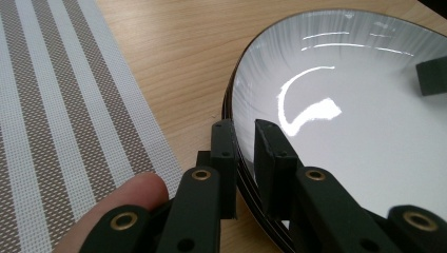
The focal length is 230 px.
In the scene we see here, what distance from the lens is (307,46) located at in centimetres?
17.0

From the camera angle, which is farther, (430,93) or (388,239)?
(430,93)

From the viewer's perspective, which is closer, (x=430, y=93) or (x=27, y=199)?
(x=27, y=199)

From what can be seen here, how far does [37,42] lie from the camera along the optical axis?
169mm

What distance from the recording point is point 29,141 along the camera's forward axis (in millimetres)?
129

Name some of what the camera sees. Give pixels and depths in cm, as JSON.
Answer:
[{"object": "plate", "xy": [360, 120], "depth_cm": 16.6}]

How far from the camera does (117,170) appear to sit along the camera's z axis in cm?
13.0

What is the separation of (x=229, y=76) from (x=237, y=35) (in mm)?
62

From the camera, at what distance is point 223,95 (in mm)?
179

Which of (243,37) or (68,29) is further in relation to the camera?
(243,37)

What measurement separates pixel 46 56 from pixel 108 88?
5.3 cm

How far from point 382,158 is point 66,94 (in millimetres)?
215

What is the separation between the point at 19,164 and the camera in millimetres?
121

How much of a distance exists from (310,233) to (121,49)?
0.18m

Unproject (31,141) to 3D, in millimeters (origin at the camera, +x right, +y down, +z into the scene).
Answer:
(-109, 9, 129)

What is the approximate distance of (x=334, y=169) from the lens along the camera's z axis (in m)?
0.14

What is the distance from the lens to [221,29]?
8.96 inches

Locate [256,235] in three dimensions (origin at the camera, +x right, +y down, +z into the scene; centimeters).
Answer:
(1.9, 6.1, 12.7)
